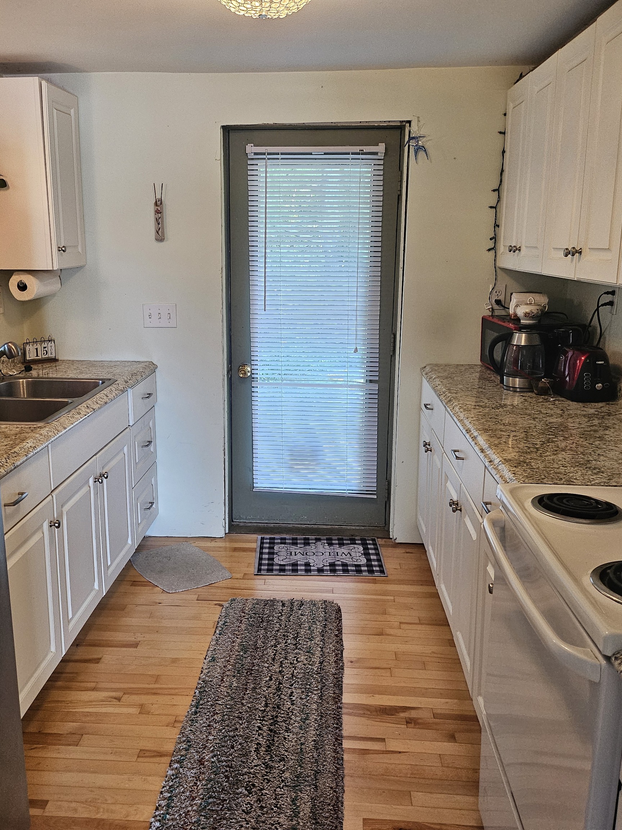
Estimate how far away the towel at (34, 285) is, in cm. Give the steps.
Opposite edges: (8, 286), (61, 285)
Actual size ≈ 23.5 cm
Size in the image = sqrt((61 - 8)^2 + (286 - 285)^2) = 53 px
Focal length ≈ 770 px
Depth = focal length * actual size / size in the image = 770 * 23.5 / 53 = 341.4 cm
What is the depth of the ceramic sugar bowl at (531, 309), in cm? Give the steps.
Opposite edges: (509, 306), (547, 306)
Actual size ≈ 16.2 cm
Size in the image = 547 - 509 = 38 px
Depth = focal length * actual size / size in the image = 770 * 16.2 / 38 = 328.3 cm
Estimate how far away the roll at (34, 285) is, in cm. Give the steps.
Opposite edges: (8, 286), (61, 284)
Actual size ≈ 23.5 cm
Size in the image = sqrt((61 - 8)^2 + (286 - 284)^2) = 53 px
Depth = focal length * actual size / size in the image = 770 * 23.5 / 53 = 341.4 cm
